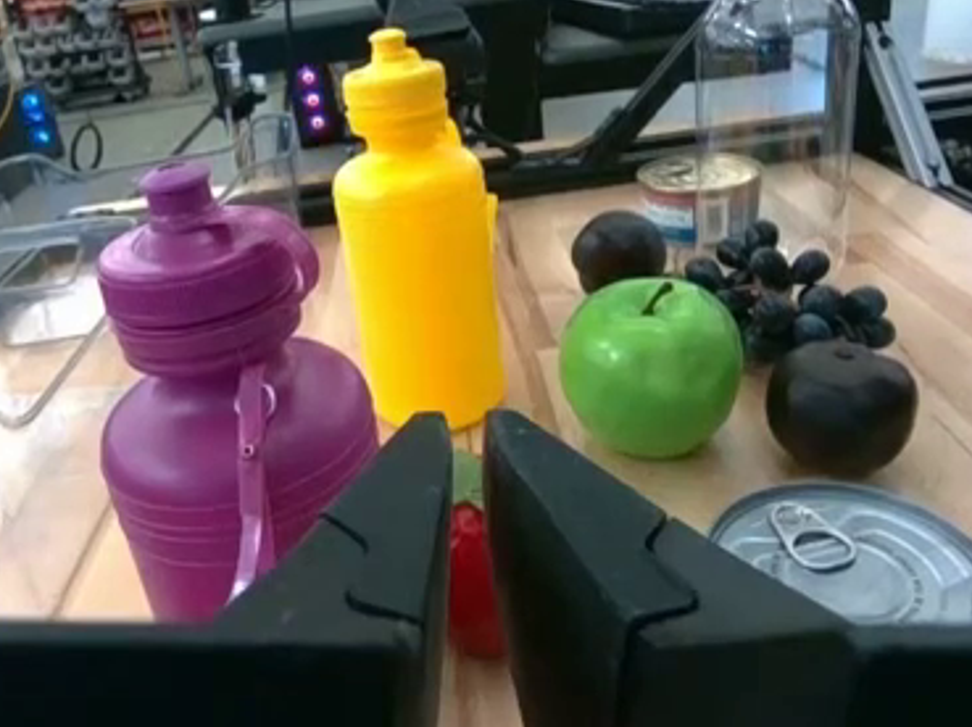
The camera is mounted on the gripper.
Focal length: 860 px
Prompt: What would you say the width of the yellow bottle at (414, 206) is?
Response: Approximately 72 mm

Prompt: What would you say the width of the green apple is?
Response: Approximately 76 mm

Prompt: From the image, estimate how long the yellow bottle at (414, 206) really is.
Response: Approximately 193 mm

